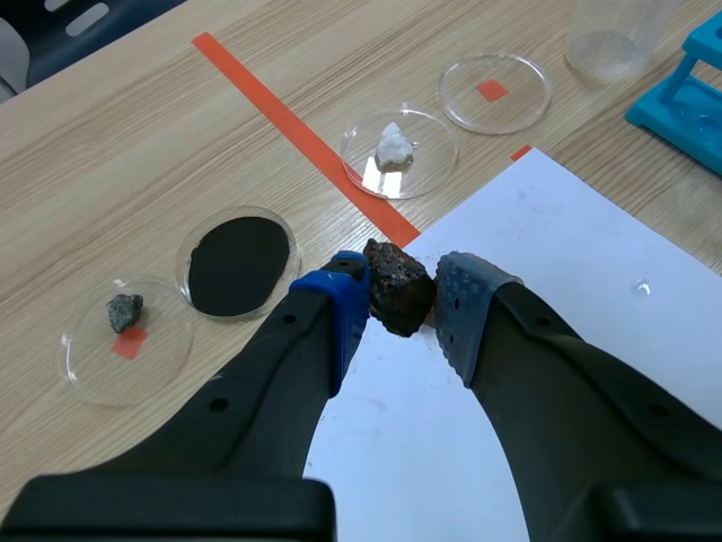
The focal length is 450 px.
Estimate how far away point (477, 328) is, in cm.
12.1
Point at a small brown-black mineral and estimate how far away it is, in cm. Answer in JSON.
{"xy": [124, 307], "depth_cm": 29.7}
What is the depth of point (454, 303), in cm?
13.6
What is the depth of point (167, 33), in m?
0.457
